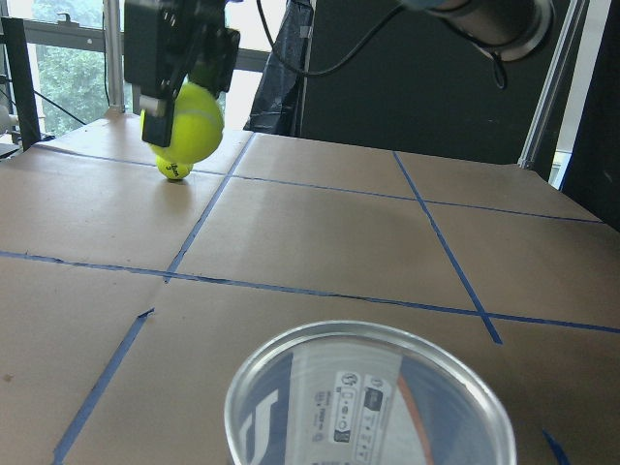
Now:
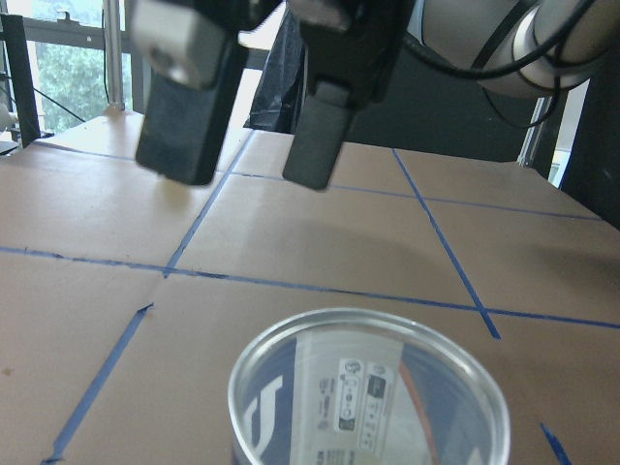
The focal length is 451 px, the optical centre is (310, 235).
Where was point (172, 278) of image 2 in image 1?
[173, 283]
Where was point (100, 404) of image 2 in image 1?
[100, 411]
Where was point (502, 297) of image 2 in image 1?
[503, 302]
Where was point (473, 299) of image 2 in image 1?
[474, 304]
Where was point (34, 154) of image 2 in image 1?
[34, 157]
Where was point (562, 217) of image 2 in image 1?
[563, 220]
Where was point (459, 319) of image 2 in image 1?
[460, 323]
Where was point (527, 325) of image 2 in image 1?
[528, 330]
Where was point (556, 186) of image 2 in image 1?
[556, 188]
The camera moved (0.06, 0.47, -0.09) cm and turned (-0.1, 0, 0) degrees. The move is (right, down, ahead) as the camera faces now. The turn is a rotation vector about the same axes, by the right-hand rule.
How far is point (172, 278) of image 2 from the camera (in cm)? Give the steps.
Same point in image 1: (173, 283)
Lens distortion: small
Without the rotation = (173, 283) rotated by (0.1, 0, 0) degrees = (173, 282)
Parallax in y = 282 − 278 = 4 px, too small to triangulate
Depth by eye ≈ 54.4 cm
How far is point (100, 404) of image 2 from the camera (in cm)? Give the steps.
Same point in image 1: (100, 411)
Lens distortion: small
Without the rotation = (100, 411) rotated by (0.1, 0, 0) degrees = (100, 410)
Parallax in y = 410 − 404 = 6 px, too small to triangulate
Depth by eye ≈ 36.5 cm
